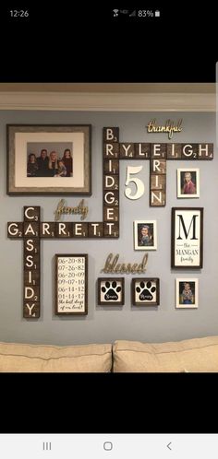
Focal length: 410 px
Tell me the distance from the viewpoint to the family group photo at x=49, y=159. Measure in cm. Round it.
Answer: 286 centimetres
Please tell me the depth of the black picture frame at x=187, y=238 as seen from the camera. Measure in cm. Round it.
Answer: 294 centimetres
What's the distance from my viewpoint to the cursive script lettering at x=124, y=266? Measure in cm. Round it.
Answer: 294 centimetres
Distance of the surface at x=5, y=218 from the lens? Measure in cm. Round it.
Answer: 291 centimetres
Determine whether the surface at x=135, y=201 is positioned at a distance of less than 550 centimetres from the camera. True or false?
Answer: true
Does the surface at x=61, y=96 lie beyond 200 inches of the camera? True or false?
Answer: false
